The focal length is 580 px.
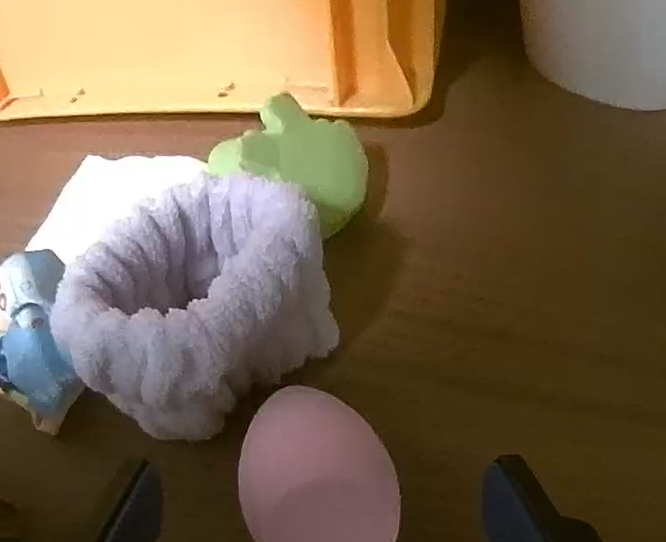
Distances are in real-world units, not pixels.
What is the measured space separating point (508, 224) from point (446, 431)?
0.10m

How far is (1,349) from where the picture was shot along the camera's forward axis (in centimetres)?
16.2

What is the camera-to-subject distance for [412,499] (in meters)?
0.15

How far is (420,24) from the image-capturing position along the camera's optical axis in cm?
25.1

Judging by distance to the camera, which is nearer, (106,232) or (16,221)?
(106,232)

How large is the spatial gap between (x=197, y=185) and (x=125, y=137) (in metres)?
0.15

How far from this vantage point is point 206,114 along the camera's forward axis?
0.29 metres

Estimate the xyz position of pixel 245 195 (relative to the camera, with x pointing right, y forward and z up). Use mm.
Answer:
(-24, 161, 21)

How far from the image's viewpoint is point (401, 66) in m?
0.26

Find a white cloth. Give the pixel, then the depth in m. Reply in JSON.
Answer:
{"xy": [88, 201], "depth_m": 0.241}

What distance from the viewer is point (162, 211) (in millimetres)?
159

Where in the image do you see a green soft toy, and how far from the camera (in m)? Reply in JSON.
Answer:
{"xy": [303, 163], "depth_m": 0.206}

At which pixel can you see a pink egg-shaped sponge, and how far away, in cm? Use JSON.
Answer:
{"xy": [318, 496], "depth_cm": 11.9}

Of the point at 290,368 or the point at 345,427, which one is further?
the point at 290,368

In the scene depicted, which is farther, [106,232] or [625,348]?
[625,348]

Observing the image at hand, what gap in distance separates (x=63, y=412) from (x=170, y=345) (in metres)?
0.06

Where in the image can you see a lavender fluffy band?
(191,313)

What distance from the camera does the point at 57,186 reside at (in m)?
0.27

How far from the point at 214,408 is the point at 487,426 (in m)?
0.08

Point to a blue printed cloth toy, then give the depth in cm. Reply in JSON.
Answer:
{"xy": [22, 341], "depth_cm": 15.4}

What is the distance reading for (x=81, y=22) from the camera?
0.864 feet

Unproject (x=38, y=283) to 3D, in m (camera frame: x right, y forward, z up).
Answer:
(-0.087, 0.157, -0.003)
